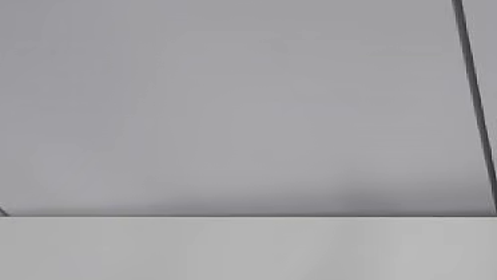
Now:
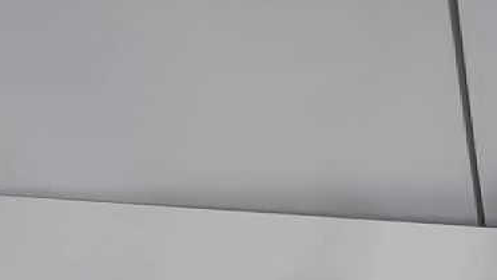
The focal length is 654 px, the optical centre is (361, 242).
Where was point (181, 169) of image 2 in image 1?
[195, 178]
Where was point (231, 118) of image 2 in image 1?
[241, 125]
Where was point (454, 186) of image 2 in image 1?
[470, 177]
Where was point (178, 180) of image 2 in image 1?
[193, 189]
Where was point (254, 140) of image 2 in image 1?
[265, 144]
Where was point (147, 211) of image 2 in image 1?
[165, 222]
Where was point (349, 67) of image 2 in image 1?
[355, 66]
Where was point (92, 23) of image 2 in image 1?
[98, 40]
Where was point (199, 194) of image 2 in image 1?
[215, 202]
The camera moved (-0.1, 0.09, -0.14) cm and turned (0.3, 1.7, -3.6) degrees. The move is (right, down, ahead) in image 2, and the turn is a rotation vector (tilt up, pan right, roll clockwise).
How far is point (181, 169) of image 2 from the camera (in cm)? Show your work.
Match in image 1: (195, 178)
Lens distortion: small
Without the rotation = (195, 178) rotated by (-0.3, -1.7, 3.6) degrees = (179, 170)
Parallax in x = 179 - 181 = -2 px, too small to triangulate
Depth by eye ~ 46.3 cm
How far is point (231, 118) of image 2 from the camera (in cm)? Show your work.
Match in image 1: (241, 125)
Lens distortion: small
Without the rotation = (241, 125) rotated by (-0.3, -1.7, 3.6) degrees = (228, 120)
Parallax in x = 228 - 231 = -3 px, too small to triangulate
Depth by eye ~ 40.6 cm
